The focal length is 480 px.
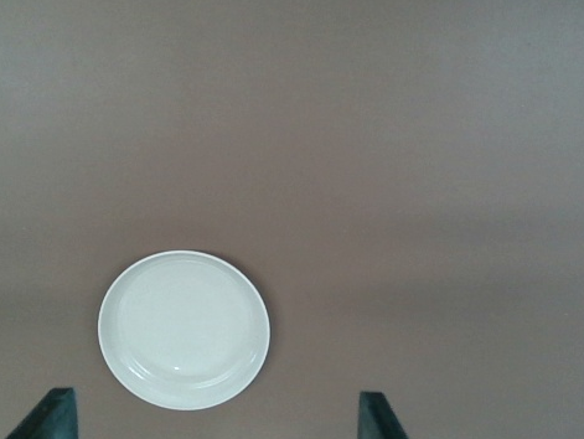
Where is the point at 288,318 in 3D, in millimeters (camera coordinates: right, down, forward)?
(-5, 118, 574)

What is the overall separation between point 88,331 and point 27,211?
0.526ft

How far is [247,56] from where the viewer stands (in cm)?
51.4

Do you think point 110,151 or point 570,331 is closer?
point 110,151

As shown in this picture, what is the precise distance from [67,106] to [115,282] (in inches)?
7.95

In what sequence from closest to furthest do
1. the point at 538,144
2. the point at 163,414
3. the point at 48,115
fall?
the point at 48,115, the point at 538,144, the point at 163,414

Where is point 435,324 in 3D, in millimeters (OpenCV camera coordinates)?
(171, 126, 588)

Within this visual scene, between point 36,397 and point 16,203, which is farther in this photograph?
point 36,397

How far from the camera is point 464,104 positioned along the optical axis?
0.54 metres

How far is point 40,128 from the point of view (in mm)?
513

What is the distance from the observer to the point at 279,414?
59.9 cm

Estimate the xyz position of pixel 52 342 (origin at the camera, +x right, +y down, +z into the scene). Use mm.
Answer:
(-293, 151, 562)

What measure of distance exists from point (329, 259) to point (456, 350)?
195 mm

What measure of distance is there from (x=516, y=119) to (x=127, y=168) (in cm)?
43.4

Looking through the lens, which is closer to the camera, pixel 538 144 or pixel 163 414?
pixel 538 144

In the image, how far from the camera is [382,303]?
0.58m

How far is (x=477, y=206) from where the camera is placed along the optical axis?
0.56m

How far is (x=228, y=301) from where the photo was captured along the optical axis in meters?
0.56

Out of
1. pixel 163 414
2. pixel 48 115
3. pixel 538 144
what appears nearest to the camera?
pixel 48 115

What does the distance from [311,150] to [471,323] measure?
0.930 ft

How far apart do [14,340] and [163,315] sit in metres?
0.19

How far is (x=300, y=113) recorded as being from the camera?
529mm

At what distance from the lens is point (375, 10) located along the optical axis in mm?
514
